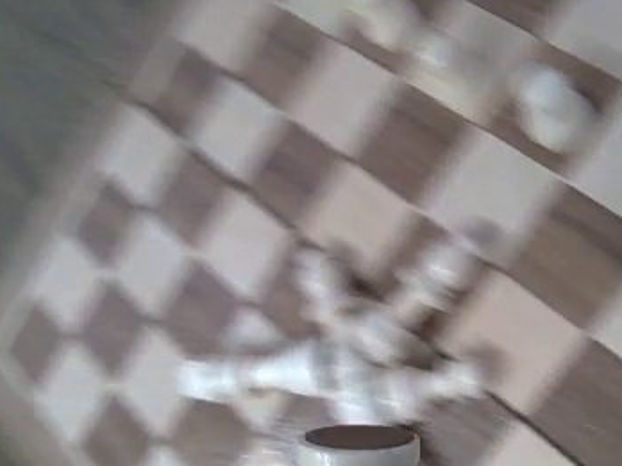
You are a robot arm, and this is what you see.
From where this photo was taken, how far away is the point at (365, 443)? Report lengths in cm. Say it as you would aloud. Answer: eight centimetres
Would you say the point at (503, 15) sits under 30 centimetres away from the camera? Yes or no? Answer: yes
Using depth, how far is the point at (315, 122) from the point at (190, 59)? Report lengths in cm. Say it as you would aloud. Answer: six centimetres
